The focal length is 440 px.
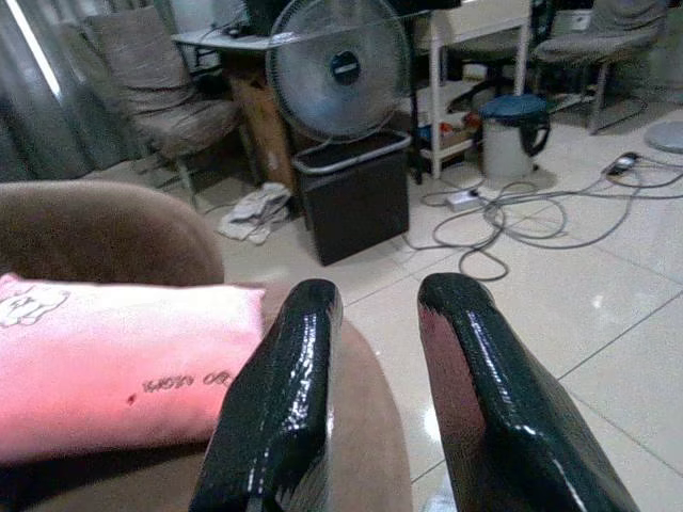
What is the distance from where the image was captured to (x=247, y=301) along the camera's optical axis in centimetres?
67.7

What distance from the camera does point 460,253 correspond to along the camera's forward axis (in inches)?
56.99

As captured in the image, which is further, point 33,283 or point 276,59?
point 276,59

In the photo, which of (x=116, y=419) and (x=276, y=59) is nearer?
(x=116, y=419)

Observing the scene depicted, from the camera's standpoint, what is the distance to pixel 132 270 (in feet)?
2.508

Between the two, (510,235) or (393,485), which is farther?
(510,235)

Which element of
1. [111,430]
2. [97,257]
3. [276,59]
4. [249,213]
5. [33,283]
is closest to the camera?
[111,430]

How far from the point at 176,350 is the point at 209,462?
1.728 ft

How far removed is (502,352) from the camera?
0.219 feet

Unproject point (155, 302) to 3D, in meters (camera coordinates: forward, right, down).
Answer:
(0.608, -0.259, 0.067)

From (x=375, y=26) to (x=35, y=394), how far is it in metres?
1.252

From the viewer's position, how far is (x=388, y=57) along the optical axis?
1.347 m

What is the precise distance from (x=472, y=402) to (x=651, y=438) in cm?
106.4

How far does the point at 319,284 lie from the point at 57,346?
563 millimetres

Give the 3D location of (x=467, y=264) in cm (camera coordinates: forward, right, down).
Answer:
(139.9, 40.4, 3.1)

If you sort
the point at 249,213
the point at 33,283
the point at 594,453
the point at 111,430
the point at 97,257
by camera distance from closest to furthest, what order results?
1. the point at 594,453
2. the point at 111,430
3. the point at 33,283
4. the point at 97,257
5. the point at 249,213

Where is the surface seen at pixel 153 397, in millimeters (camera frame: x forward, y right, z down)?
(504, -217, 165)

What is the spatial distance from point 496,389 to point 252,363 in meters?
0.038

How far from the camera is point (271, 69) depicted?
1.300 metres

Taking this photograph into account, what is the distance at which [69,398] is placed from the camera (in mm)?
496

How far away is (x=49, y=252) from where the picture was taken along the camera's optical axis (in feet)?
2.321

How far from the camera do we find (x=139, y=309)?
588 mm

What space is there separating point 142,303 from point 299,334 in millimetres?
593
